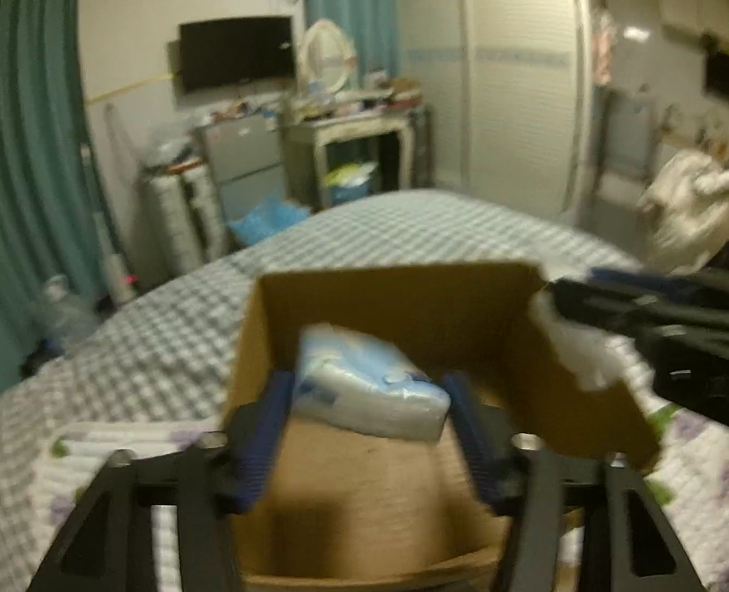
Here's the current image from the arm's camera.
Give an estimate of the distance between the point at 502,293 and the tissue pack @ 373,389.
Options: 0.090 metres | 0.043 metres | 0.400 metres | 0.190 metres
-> 0.190 metres
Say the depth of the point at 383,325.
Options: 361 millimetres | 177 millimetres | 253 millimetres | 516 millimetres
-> 253 millimetres
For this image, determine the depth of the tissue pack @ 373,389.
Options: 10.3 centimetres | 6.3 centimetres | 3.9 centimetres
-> 10.3 centimetres
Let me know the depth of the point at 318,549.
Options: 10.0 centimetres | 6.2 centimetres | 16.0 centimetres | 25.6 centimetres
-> 16.0 centimetres
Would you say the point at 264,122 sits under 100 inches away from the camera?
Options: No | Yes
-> Yes
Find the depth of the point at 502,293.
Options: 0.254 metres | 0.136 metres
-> 0.254 metres
